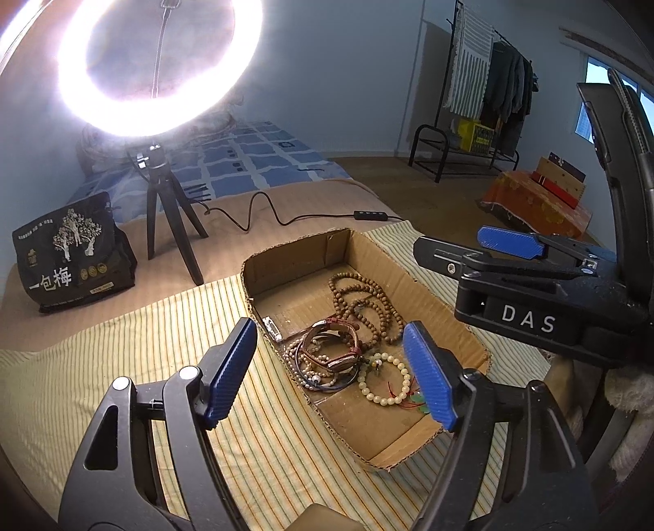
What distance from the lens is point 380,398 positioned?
0.218m

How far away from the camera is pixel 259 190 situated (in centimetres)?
55.6

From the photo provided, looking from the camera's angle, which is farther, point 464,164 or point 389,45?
point 464,164

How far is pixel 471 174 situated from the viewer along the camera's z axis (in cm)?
197.9

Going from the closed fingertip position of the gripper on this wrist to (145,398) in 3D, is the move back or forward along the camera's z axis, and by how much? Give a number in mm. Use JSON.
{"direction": "back", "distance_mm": 71}

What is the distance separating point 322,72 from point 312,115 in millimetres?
321

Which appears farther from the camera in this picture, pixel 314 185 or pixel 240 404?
pixel 314 185

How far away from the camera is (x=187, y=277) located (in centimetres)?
33.5

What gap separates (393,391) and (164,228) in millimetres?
475

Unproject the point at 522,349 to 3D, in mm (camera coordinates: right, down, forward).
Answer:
(296, 140, 280)

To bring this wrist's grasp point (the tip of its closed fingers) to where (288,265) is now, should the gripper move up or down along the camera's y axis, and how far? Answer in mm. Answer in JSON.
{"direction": "up", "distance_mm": 25}

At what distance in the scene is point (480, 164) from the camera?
7.739ft

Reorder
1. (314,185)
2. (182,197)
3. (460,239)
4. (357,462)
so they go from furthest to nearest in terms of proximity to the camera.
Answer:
(460,239) → (314,185) → (182,197) → (357,462)

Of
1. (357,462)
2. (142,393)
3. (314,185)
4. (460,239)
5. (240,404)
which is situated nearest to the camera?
(142,393)

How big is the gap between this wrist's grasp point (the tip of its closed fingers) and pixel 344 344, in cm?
15.7

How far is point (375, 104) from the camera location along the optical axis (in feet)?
5.337

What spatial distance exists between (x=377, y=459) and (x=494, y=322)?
0.182 meters

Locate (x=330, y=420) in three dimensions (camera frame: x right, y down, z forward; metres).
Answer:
(0.002, 0.154, 0.202)

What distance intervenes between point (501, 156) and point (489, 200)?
1302 mm

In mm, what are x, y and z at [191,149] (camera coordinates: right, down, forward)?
(-547, -435, 839)

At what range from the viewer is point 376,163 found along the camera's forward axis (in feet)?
5.895

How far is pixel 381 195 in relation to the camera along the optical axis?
1.368 m

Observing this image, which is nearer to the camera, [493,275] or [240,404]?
[493,275]

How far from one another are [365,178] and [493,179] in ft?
5.144

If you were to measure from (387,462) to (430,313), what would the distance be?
0.175 m

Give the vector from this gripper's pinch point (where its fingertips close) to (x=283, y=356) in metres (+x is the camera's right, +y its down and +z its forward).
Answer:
(-0.047, 0.071, 0.122)

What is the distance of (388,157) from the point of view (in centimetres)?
194.9
